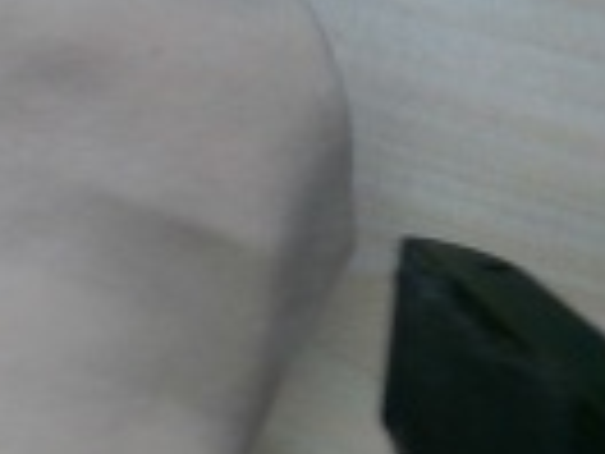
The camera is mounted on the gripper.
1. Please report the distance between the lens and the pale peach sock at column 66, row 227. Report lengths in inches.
The camera is separated from the pale peach sock at column 66, row 227 by 6.2in.
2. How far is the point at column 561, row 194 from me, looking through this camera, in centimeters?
The point at column 561, row 194 is at a depth of 17.5cm.
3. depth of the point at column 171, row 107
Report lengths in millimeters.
The distance from the camera to the point at column 171, row 107 is 159mm.
